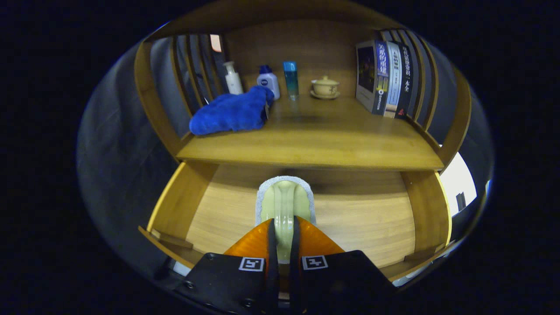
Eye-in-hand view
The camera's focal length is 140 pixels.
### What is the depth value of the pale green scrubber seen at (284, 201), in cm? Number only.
14.1

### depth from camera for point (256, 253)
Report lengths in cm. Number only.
7.3

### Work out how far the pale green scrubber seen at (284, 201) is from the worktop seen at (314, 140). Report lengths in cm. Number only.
12.4

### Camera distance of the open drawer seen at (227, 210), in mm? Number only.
262

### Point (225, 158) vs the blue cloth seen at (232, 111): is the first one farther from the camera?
No

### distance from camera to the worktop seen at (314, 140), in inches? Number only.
8.6

